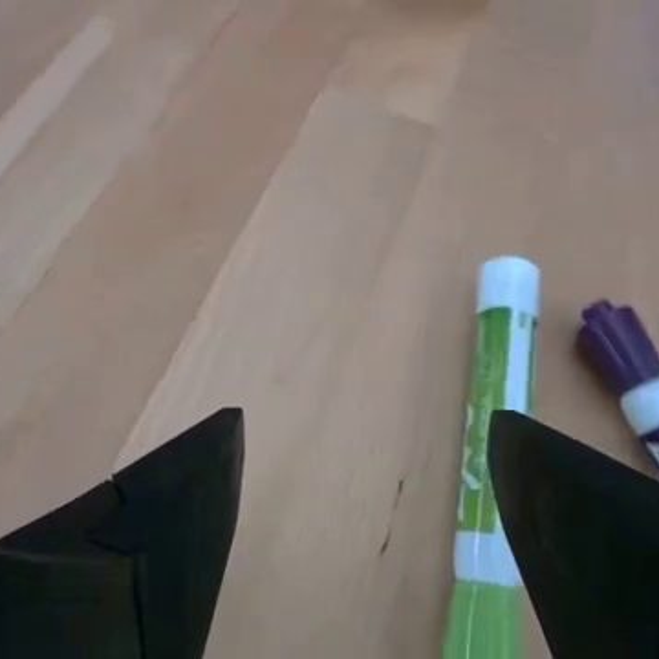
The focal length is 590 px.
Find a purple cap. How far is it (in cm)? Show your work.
Position in the image: (615, 348)
Edge pixels: (594, 303), (634, 385)
Size in the image = sqrt((634 - 594)^2 + (385 - 303)^2) = 91 px
Real size ≈ 2.7 cm
Distance = focal length * real size / size in the image = 590 * 2.7 / 91 = 17.5 cm
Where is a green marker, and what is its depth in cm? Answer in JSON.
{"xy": [475, 625], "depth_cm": 13.8}
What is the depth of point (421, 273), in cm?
19.3
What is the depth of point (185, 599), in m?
0.07
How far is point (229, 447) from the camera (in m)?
0.09
